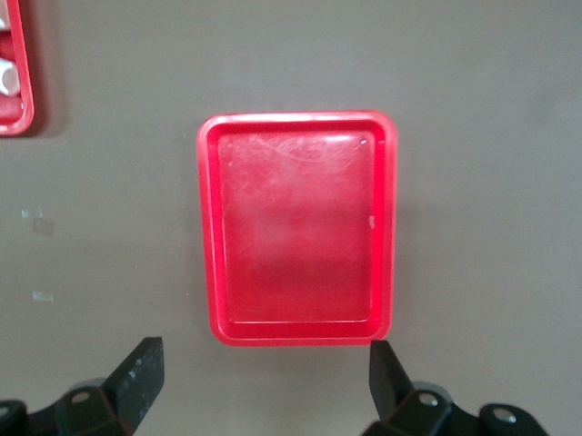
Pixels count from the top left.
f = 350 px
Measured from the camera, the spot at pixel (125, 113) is 49.3 centimetres away.
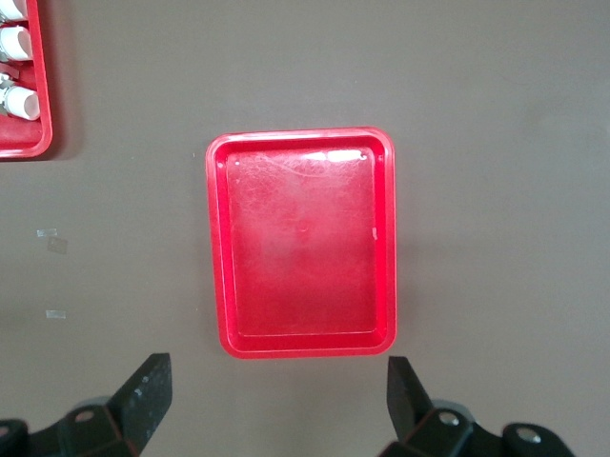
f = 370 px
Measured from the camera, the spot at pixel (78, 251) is 56.9 centimetres away.
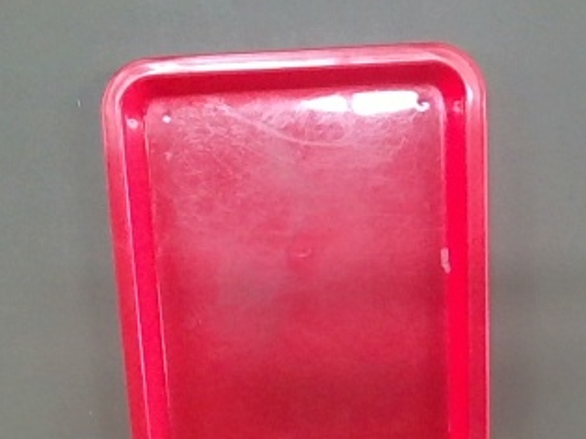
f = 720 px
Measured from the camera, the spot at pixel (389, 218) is 53.4 centimetres away.
